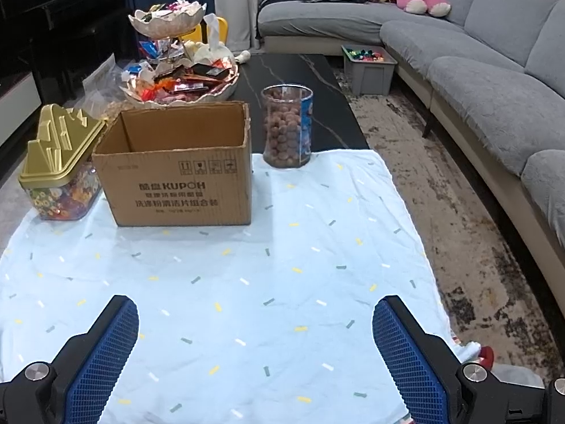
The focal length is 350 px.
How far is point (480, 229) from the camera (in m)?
1.049
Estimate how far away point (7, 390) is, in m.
0.063
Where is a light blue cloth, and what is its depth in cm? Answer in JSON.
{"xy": [216, 281], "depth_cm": 48.5}
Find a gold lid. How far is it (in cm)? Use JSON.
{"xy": [59, 167], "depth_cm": 54.3}
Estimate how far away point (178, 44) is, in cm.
115.1
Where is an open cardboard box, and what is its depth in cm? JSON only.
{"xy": [179, 164], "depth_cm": 48.7}
